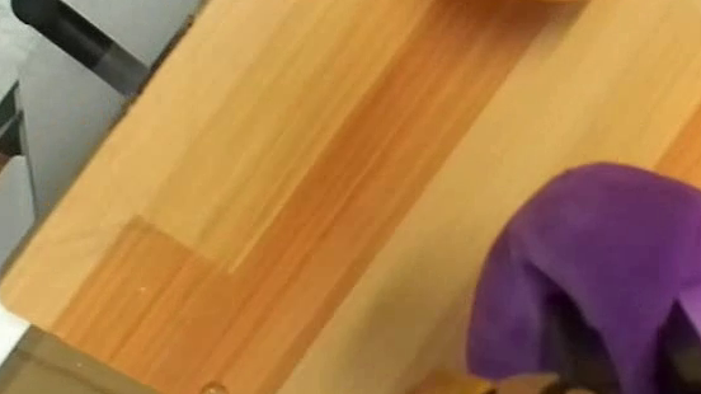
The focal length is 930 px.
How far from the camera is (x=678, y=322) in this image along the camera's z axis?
0.487ft

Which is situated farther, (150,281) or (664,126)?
(664,126)

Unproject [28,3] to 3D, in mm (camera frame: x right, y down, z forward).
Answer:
(-127, -77, 396)

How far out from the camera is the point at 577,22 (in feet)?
0.863

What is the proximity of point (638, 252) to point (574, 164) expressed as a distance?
0.103 m

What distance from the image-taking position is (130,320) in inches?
9.66

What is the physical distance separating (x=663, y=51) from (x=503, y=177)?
0.062 m

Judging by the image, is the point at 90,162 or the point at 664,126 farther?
the point at 664,126

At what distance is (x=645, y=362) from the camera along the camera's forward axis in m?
0.147

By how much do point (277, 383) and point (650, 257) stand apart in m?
0.124

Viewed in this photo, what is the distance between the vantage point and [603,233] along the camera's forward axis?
0.177 m

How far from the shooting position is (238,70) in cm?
24.1

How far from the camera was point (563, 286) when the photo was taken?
17.3 cm

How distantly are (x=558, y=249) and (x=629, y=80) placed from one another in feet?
0.365

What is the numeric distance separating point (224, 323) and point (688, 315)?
0.430 feet

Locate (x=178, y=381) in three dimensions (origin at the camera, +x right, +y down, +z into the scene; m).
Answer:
(-0.045, 0.049, 0.251)

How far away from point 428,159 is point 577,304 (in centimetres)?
9.8

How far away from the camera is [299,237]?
25.3 cm

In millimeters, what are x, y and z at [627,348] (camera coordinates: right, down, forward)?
(47, 26, 152)

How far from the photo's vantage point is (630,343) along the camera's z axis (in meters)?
0.154
